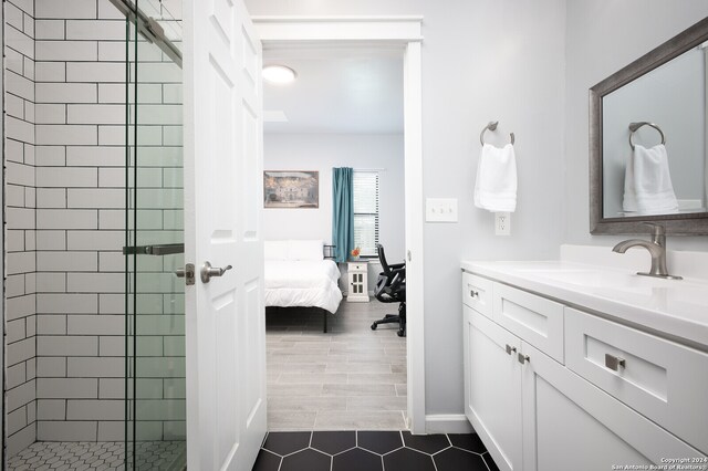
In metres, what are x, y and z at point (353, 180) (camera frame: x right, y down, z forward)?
(-0.01, -0.93, 5.41)

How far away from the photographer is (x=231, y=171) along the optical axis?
120cm

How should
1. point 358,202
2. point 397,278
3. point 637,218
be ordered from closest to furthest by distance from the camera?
point 637,218
point 397,278
point 358,202

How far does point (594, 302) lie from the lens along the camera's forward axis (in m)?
0.76

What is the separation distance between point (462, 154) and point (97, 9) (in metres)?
1.71

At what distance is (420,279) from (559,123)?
1.10 meters

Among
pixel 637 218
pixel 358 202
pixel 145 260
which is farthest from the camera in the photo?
pixel 358 202

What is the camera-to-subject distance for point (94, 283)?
4.17 feet

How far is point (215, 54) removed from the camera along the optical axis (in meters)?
1.04

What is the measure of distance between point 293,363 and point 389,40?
7.69ft

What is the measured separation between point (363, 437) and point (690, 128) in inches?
72.8

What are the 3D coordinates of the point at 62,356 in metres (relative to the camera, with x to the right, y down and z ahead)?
(-1.13, 0.47, 1.24)

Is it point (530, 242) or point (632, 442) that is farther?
point (530, 242)

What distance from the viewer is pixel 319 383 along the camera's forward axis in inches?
88.1

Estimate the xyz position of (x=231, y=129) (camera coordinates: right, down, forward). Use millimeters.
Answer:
(-462, -399, 1210)

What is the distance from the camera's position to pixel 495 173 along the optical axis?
1.58 m

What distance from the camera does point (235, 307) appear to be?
1217 millimetres

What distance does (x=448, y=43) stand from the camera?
1.66m

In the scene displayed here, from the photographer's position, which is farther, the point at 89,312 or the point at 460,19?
the point at 460,19

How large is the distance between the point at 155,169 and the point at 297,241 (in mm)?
4116

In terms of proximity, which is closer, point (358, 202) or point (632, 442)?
point (632, 442)

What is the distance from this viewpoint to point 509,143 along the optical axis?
167 cm

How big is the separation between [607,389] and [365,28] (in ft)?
5.71
